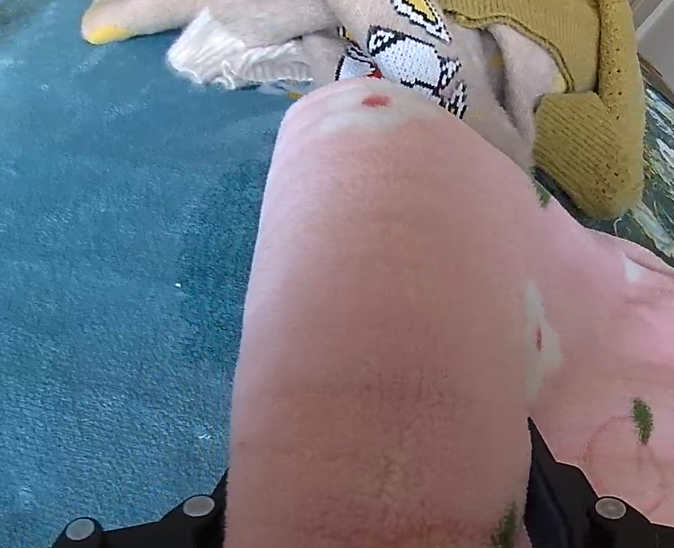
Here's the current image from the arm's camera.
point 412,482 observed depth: 0.068 metres.
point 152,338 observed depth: 0.167 metres.
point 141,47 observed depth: 0.281 metres.
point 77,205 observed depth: 0.190 metres.
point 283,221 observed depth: 0.109 metres.
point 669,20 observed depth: 2.003 metres.
